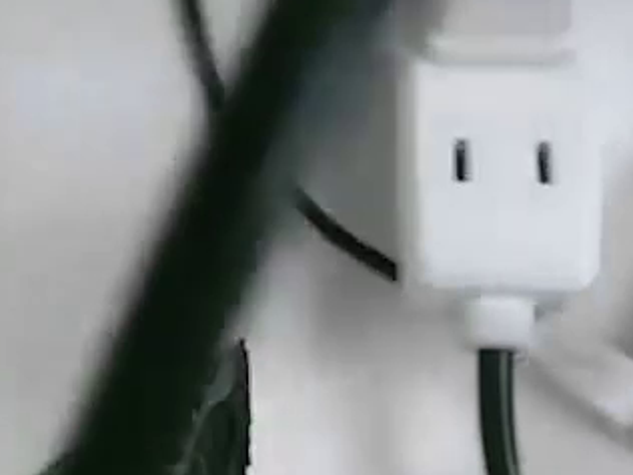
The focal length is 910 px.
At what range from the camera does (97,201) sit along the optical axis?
0.159 m

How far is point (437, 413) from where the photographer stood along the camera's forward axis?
0.527 feet

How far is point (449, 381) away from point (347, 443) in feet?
0.070

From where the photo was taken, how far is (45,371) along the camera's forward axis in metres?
0.166

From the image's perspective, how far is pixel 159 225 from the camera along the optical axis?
16.1 centimetres

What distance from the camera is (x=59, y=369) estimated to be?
0.543 ft

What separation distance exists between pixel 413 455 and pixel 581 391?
3.1 cm

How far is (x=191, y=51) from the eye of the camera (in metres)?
0.157

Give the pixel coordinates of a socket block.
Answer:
(495, 189)

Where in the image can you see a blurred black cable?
[267,171]

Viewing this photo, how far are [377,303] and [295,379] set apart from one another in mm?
20

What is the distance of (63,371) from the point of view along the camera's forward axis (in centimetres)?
16.6

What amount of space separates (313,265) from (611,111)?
5.9cm

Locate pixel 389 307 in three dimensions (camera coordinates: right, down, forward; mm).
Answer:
(13, 12, 159)

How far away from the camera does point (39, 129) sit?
0.158 metres

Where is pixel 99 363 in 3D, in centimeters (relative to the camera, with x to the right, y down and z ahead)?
(-4.0, 2.3, 16.6)
